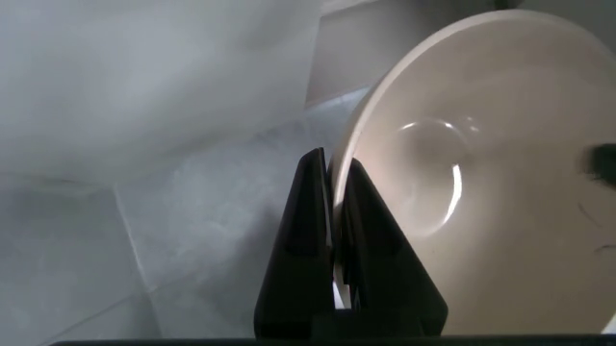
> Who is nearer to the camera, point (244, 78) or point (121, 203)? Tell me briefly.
Checking point (244, 78) against point (121, 203), the one with less depth is point (244, 78).
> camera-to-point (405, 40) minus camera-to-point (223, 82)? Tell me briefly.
The difference in camera distance, point (405, 40) minus point (223, 82), is 11.5in.
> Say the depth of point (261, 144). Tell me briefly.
Point (261, 144) is at a depth of 28.8in.
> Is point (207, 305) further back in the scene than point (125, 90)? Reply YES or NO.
YES
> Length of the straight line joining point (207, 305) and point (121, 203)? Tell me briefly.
Taking depth into account, point (207, 305) and point (121, 203) are 11.3in apart.
